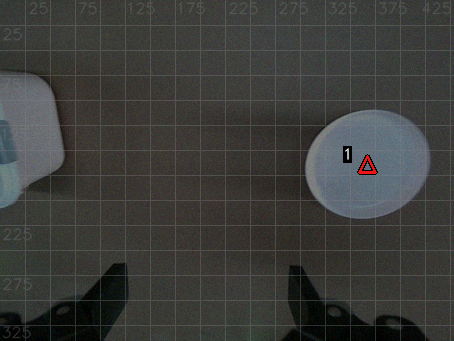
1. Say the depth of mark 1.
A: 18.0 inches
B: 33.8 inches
A
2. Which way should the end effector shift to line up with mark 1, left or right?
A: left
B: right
B
